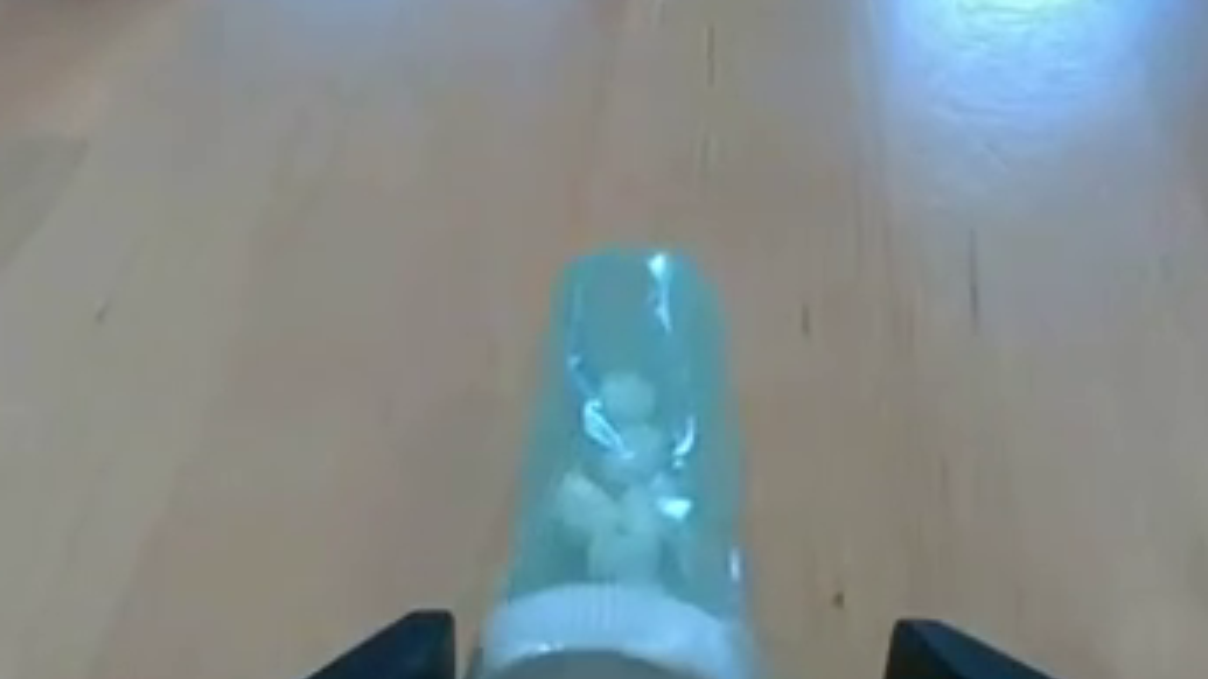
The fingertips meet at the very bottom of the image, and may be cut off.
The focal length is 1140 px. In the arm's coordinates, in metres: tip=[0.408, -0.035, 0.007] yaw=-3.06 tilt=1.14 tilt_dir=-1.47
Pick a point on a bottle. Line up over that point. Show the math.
Bottle: at (628, 551)
Going straight down, the gripper lands at: (678, 673)
Error right in the picture ≈ -0.004 m
Error up in the picture ≈ 0.007 m
Picture right, in the arm's axes = (cos(yaw), sin(yaw)) = (cos(-3.06), sin(-3.06)) = (-0.997, -0.082)
Picture up, in the arm's axes = (-sin(yaw), cos(yaw)) = (0.082, -0.997)
Move = error right × picture right + error up × picture up = -0.004 × (-0.997, -0.082) + 0.007 × (0.082, -0.997) = (0.005, -0.007) m
New position = tip + move = (0.408, -0.035) + (0.005, -0.007) = (0.413, -0.042) m
Distance to move = √(0.005² + (-0.007)²) = 0.009 m
Lined up to begin with (within 0.02 m)? 0.009 < 0.02, so yes
